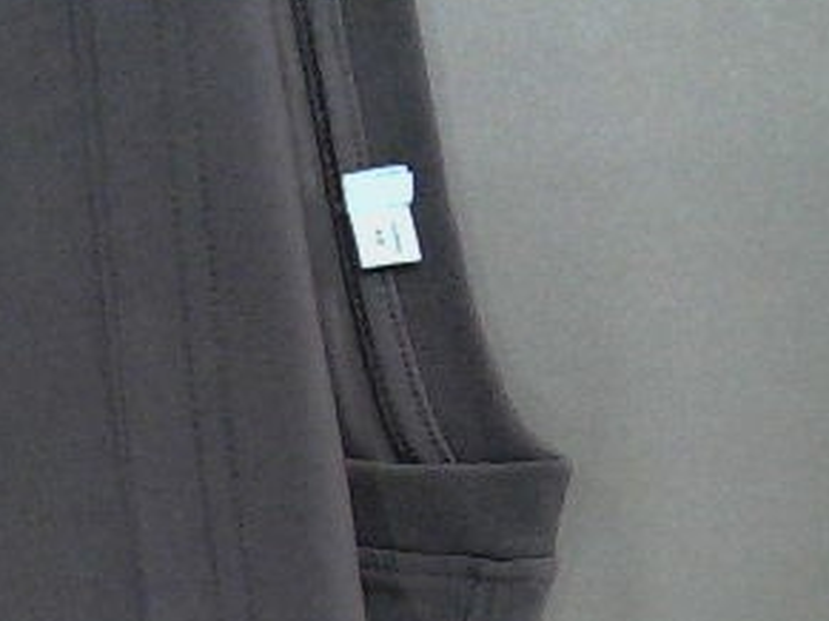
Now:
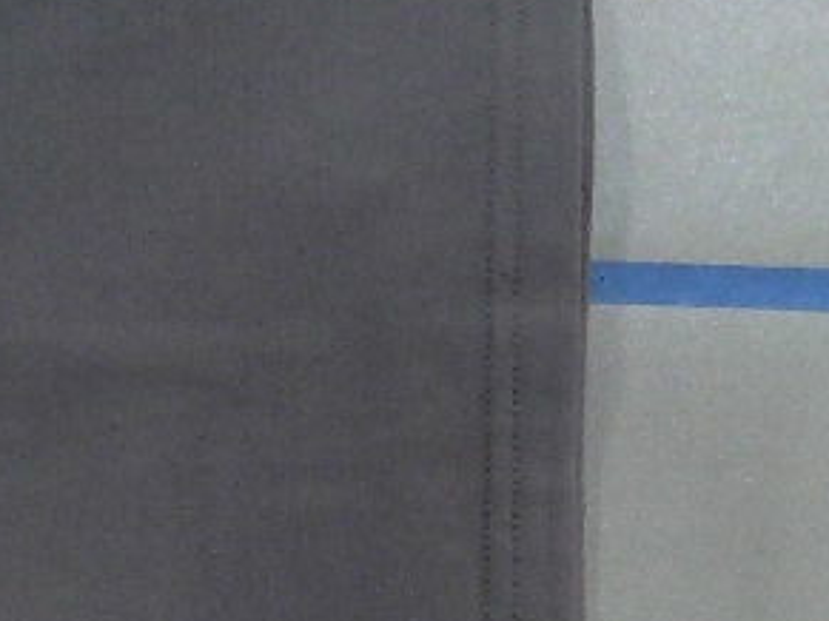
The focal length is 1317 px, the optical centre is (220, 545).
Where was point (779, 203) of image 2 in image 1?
out of view
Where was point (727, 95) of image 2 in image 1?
out of view
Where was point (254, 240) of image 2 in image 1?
out of view
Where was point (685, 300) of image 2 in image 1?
out of view
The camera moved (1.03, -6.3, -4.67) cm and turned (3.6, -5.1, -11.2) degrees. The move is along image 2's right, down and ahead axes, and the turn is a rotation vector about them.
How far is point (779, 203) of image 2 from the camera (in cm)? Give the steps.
In image 1: out of view, so can't triangulate
Depth by eye: about 29.9 cm
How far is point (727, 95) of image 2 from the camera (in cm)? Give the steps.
In image 1: out of view, so can't triangulate
Depth by eye: about 30.4 cm
